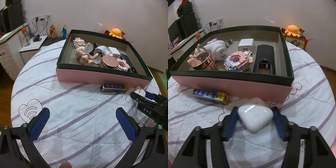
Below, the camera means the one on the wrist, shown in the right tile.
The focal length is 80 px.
Input: Estimate the distance from the camera to the surface at (285, 27). I need it in meters. Answer in JSON.
Output: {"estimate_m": 0.780}
Input: need distance the black remote at (264, 59) to the brick toy at (238, 61)
I need it in meters. Answer in JSON.
Output: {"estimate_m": 0.054}
Input: Say the depth of the white charger at (245, 45). I need it in meters. Answer in JSON.
Output: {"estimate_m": 0.189}
